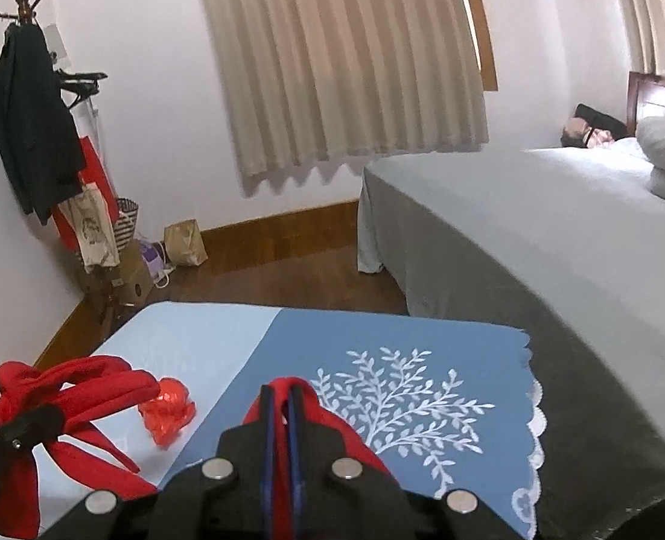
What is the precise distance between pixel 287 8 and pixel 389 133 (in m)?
0.914

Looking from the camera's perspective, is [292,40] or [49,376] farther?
[292,40]

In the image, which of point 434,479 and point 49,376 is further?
point 434,479

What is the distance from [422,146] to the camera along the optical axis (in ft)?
6.751

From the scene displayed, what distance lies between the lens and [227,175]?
2014 millimetres

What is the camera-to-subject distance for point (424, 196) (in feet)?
3.743

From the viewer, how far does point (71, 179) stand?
1000mm

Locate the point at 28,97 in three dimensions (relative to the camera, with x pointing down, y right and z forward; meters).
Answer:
(-0.618, -0.962, 0.811)

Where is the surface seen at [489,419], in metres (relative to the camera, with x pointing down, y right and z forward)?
(0.132, 0.150, 0.300)

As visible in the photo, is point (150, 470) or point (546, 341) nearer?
point (150, 470)

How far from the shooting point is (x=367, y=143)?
2.019 meters

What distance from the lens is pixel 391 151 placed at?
204.1cm

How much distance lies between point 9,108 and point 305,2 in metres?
1.525

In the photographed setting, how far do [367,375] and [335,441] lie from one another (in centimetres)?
29.7

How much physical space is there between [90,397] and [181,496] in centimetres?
14.7

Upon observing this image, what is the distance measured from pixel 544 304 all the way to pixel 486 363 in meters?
0.291

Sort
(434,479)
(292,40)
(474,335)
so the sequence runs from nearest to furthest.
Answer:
(434,479)
(474,335)
(292,40)

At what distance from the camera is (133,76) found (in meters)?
1.642

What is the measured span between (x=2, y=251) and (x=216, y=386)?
125.5cm

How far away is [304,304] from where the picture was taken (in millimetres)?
1536

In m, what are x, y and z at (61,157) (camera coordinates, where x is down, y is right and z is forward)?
(-0.391, -0.845, 0.910)

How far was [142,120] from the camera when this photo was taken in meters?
1.764

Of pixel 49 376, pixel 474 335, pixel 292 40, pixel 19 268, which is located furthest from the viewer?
pixel 292 40
